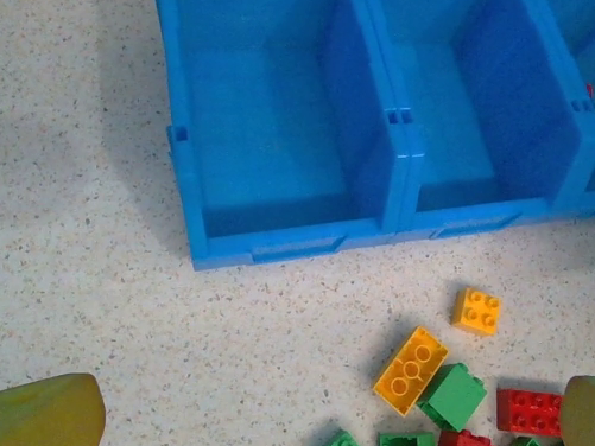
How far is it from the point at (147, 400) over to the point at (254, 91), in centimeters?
roughly 28.1 centimeters
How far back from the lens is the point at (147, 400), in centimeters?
roughly 33.8 centimeters
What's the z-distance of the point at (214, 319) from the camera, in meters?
roughly 0.364 meters
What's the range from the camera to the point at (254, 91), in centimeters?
roughly 44.1 centimeters
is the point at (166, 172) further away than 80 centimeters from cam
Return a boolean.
false
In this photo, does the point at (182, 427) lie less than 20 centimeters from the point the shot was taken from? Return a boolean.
false
